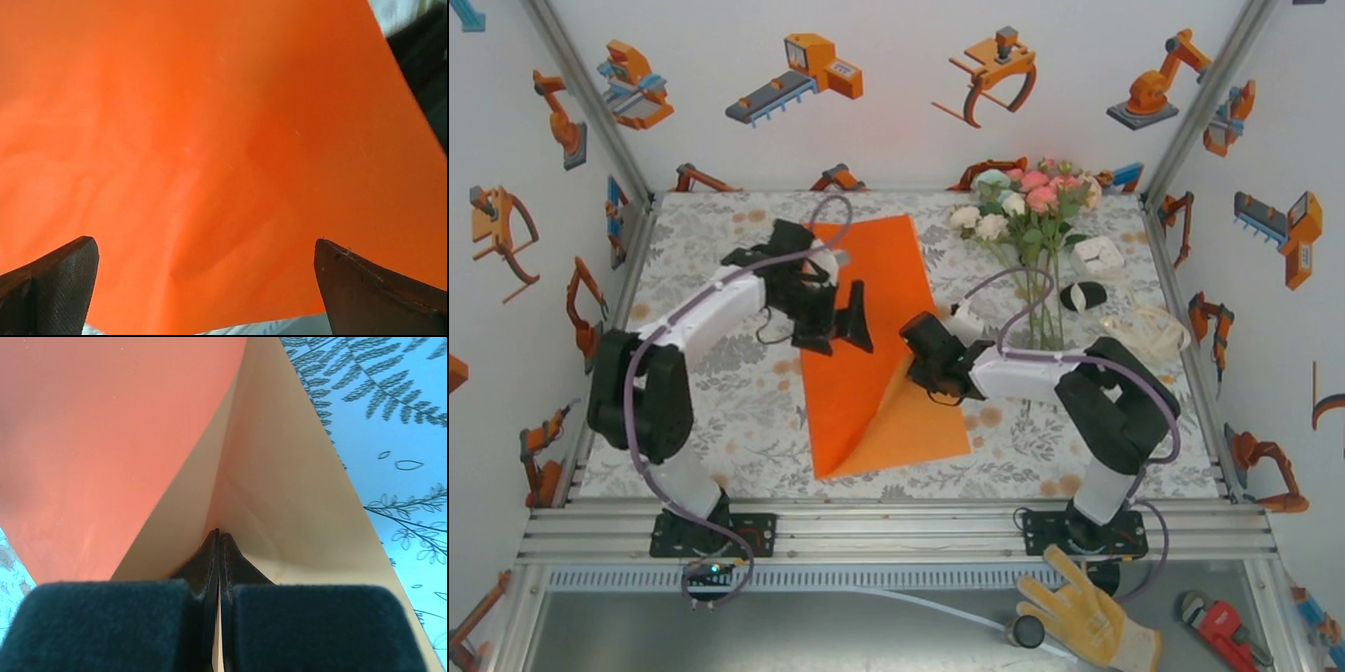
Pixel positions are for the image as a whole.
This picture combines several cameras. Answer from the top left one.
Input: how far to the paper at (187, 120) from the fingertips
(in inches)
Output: 4.6
